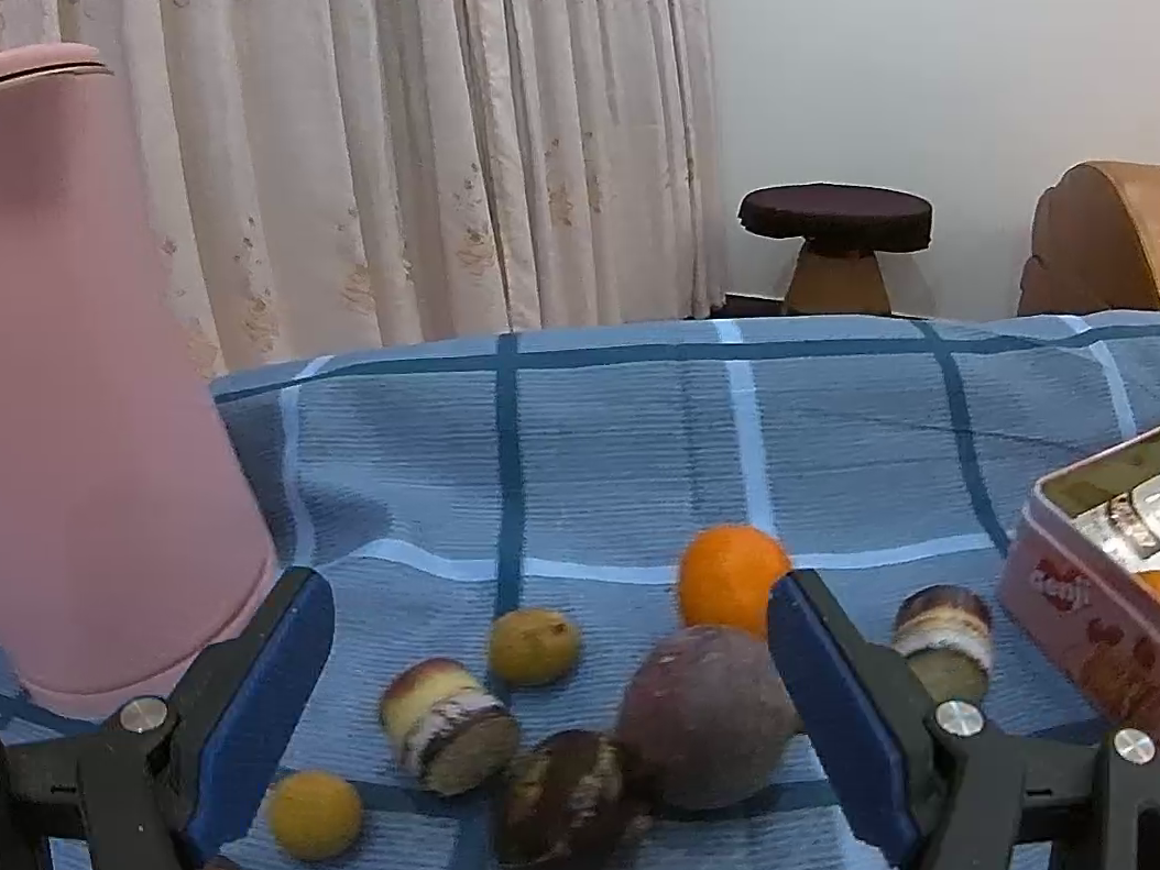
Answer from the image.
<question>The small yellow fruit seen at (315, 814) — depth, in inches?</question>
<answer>5.8 in</answer>
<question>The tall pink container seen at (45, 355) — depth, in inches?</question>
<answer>6.4 in</answer>
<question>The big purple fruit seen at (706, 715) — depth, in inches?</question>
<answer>5.7 in</answer>
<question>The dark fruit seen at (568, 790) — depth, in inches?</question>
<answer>5.5 in</answer>
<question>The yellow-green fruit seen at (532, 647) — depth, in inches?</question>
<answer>8.0 in</answer>
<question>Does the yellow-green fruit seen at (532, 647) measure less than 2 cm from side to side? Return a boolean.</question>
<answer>false</answer>
